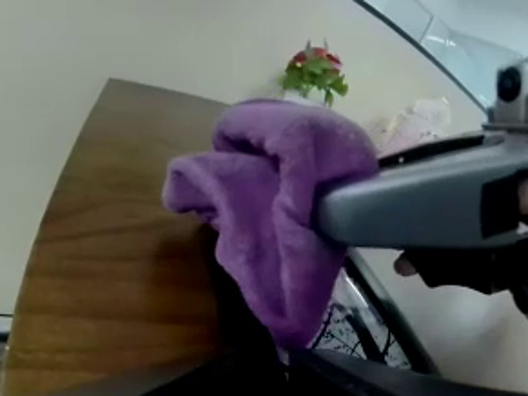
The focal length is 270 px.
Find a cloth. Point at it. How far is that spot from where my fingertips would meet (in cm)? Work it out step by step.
Where the fingertips would meet: pixel (279, 344), depth: about 11.0 cm
Cloth: pixel (283, 204), depth: about 9.8 cm
Forward = object depth - fingertip depth = 9.8 - 11.0 = -1.2 cm
Right of the fingertips: about 0.1 cm
Down from the fingertips: about -5.9 cm
Straight-line distance = sqrt(forward^2 + right^2 + down^2) = sqrt((-1.2)^2 + 0.1^2 + (-5.9)^2) = 6.0 cm
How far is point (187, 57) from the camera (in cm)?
38.5
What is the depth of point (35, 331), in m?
0.088
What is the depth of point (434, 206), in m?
0.083
